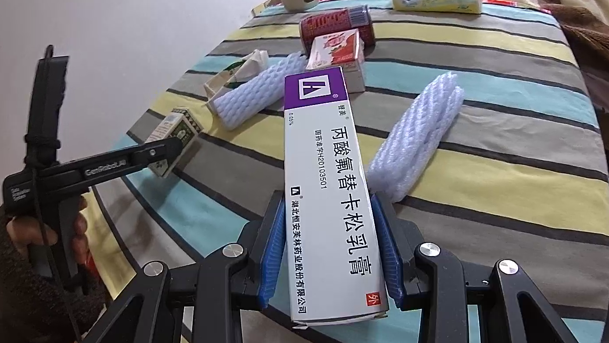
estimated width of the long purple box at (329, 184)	0.034 meters
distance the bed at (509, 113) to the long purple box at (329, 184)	0.175 meters
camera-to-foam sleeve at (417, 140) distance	0.163 meters
